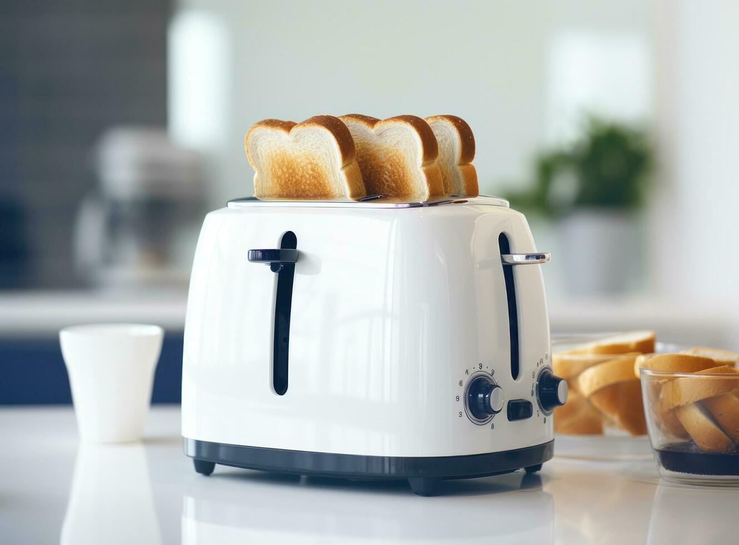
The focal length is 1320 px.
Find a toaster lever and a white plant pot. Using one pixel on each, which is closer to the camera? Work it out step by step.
Toaster lever: at (526, 258), depth ≈ 88.9 cm
White plant pot: at (600, 251), depth ≈ 231.0 cm
Comparison: 88.9 < 231.0
Closer: toaster lever
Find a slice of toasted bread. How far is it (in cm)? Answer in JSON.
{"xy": [303, 159], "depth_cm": 97.4}
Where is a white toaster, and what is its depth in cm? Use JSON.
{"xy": [368, 341], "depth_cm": 86.2}
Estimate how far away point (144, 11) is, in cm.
246.6
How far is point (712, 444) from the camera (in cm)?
89.2
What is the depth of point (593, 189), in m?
2.318
